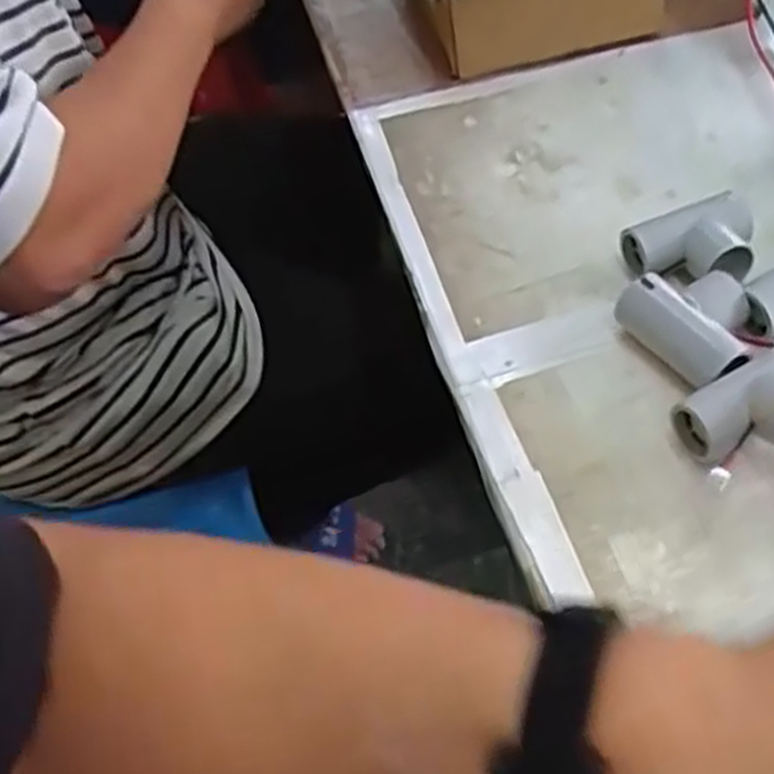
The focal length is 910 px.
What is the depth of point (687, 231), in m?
0.521
